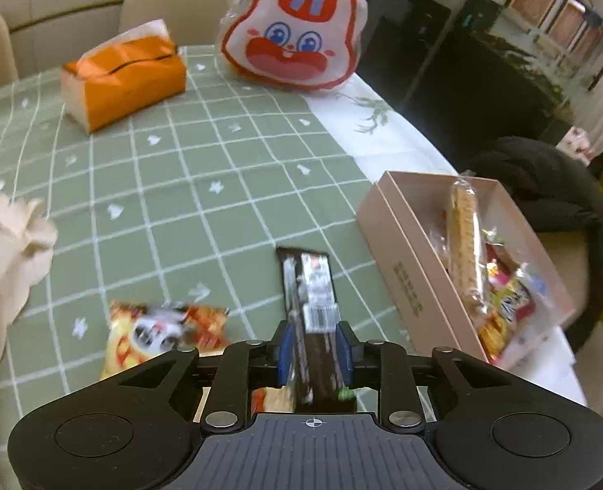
Q: From the camera's point of view, is point <207, 381> or point <134, 31> farther away? Answer in a sentence.
A: It would be point <134, 31>.
Q: distance between point <134, 31> and point <296, 140>? Tell me briefly.
A: 10.4 in
Q: Distance between point <207, 381> and point <86, 309> please
Tell me briefly.
A: 6.8 in
Q: Work out how far point <272, 228> is from the camera's viewpoint. Answer in a sentence.
A: Its depth is about 11.1 in.
Q: What's the range from the camera to point <86, 309>? Answer in a sentence.
A: It's 7.5 in away.
